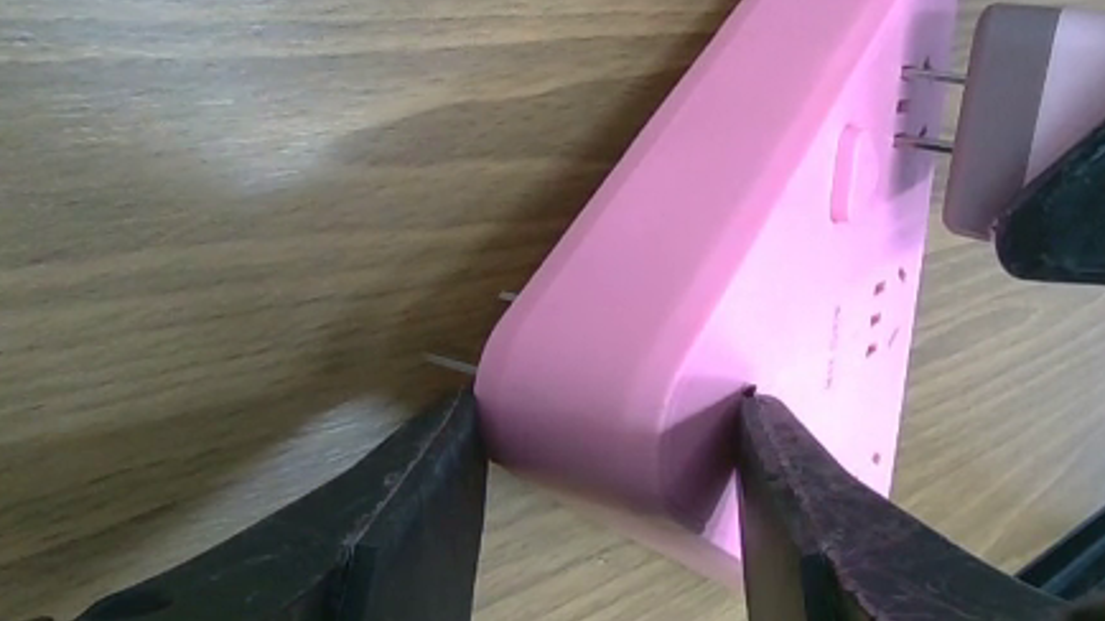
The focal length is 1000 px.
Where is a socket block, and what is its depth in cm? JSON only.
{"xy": [785, 225], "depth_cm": 15.2}
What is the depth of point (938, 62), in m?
0.196
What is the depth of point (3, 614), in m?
0.128
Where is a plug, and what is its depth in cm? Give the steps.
Pixel: (1032, 120)
Edges: (979, 26), (1084, 136)
Span in pixels = √((1084 - 979)² + (136 - 26)²) = 152 px
Physical span ≈ 2.5 cm
Depth = focal length × physical span / span in pixels = 1000 × 2.5 / 152 = 16.4 cm
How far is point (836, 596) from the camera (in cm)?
7.9
